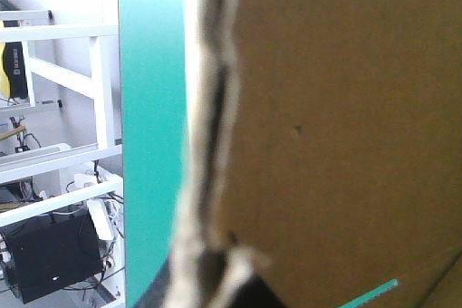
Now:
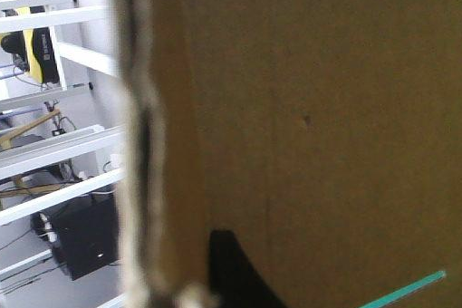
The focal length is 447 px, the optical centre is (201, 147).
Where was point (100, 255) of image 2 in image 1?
[54, 278]
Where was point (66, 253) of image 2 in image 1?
[19, 274]
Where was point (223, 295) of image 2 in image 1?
on the gripper
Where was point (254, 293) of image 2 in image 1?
on the gripper
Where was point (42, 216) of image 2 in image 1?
out of view
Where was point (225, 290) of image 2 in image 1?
on the gripper
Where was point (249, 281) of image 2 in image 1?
on the gripper
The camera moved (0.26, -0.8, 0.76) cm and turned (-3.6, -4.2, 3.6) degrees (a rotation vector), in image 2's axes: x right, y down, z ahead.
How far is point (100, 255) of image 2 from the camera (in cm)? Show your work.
Match in image 1: (54, 278)
Lens distortion: small
Without the rotation = (54, 278) rotated by (3.6, 4.2, -3.6) degrees = (99, 253)
Disparity in y = 253 - 255 = -2 px, too small to triangulate
Estimated depth ~ 240.2 cm
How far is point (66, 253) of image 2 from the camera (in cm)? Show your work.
Match in image 1: (19, 274)
Lens distortion: small
Without the rotation = (19, 274) rotated by (3.6, 4.2, -3.6) degrees = (66, 251)
Disparity in y = 251 - 253 = -2 px, too small to triangulate
Estimated depth ~ 229.2 cm
